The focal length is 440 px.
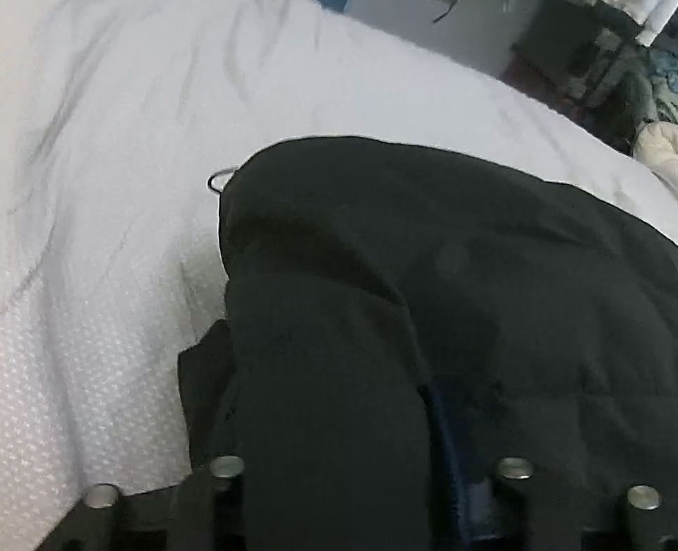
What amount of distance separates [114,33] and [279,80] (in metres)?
0.216

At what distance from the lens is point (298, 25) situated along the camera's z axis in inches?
24.13

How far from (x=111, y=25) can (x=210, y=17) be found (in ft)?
0.529

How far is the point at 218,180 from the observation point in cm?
33.1

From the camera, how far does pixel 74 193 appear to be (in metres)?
0.262

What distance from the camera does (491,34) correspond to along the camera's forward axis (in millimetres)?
2025

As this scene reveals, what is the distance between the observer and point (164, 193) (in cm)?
29.8

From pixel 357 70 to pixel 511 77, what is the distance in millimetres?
1916

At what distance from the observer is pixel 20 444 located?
0.146 m

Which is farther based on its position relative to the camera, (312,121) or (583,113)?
(583,113)

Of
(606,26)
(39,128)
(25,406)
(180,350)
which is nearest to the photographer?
(25,406)

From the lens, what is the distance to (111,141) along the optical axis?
1.018 feet

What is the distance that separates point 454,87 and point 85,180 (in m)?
0.620

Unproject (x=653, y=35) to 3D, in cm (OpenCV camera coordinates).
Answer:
(102.3, -80.3, 99.9)

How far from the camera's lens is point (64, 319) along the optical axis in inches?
8.14

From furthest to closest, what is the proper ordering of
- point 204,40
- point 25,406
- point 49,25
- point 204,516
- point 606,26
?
point 606,26
point 204,40
point 49,25
point 25,406
point 204,516

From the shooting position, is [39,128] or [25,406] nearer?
[25,406]

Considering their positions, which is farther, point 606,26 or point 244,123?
point 606,26

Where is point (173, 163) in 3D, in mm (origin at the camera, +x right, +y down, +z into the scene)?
(-133, -88, 323)

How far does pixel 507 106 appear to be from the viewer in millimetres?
734

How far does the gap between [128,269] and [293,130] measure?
24.0 centimetres

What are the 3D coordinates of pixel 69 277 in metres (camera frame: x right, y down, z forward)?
(-0.160, 0.002, 0.223)

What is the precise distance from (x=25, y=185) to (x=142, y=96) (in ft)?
0.556
